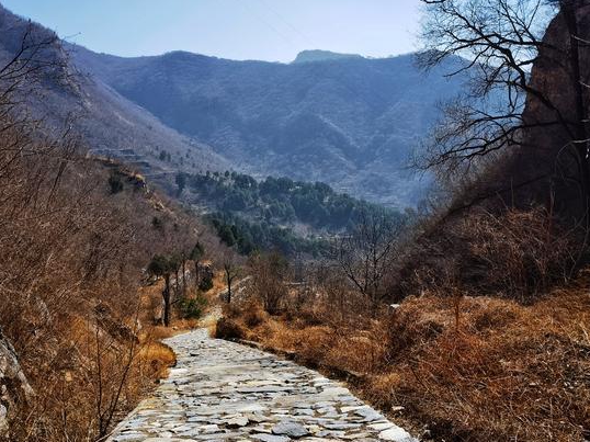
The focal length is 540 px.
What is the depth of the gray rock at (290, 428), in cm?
527.7
